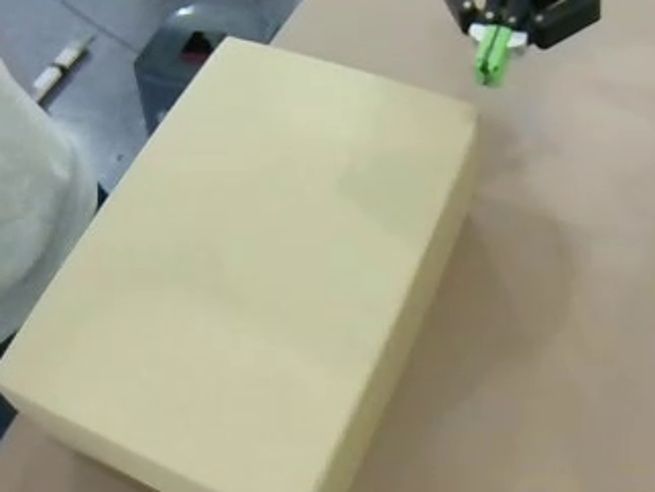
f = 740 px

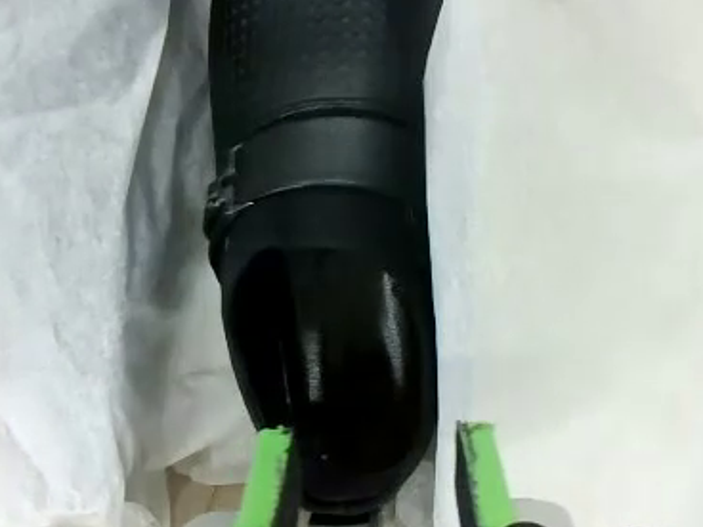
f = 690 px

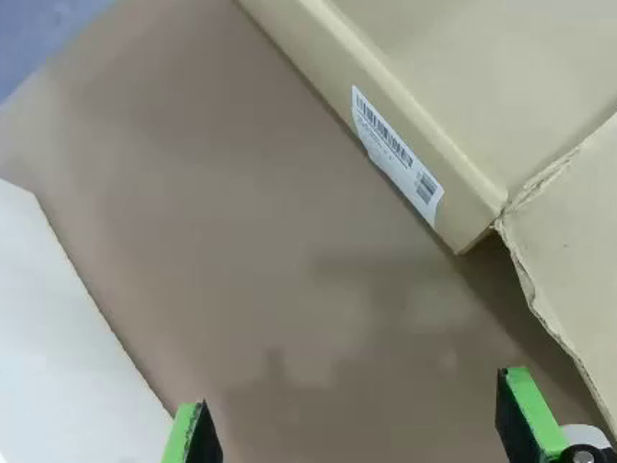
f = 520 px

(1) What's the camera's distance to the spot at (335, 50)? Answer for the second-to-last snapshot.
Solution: 6.4 inches
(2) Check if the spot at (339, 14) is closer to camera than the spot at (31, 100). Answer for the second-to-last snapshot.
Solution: yes
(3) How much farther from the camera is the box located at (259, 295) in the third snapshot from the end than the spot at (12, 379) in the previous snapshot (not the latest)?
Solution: 9.6 inches
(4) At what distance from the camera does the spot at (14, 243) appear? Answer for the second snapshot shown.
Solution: 8.1 inches
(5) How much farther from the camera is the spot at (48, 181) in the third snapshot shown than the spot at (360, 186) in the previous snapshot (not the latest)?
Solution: 5.9 inches
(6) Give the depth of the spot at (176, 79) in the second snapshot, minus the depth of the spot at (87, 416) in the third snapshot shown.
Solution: 1.3 inches
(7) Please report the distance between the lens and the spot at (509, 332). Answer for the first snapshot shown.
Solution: 22.6 inches
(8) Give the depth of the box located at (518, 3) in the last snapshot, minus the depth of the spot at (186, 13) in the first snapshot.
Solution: -51.5 inches
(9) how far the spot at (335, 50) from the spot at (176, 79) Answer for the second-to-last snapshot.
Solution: 3.7 inches
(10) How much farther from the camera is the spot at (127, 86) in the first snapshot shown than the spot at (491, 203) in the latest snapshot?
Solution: 76.3 inches
